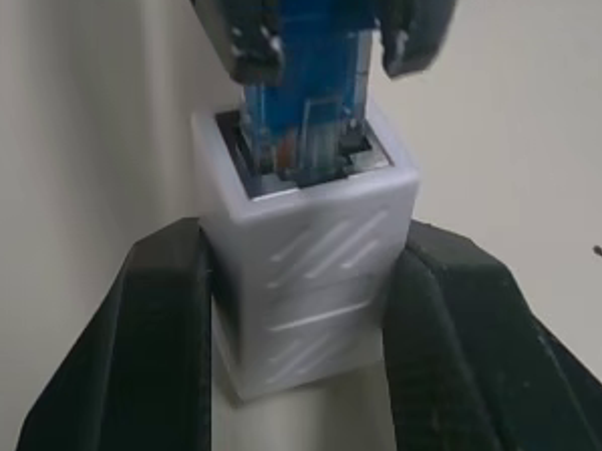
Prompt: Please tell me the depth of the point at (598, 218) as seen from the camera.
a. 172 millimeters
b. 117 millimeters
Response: b.

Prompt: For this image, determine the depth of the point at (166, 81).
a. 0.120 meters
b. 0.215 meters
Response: a.

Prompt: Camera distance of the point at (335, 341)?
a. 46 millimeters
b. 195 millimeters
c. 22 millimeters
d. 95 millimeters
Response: d.

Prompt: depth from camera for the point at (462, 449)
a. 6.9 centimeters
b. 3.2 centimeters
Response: a.

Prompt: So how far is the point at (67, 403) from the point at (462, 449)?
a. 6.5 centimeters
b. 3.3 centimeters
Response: b.

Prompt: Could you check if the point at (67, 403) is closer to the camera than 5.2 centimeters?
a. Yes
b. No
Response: b.

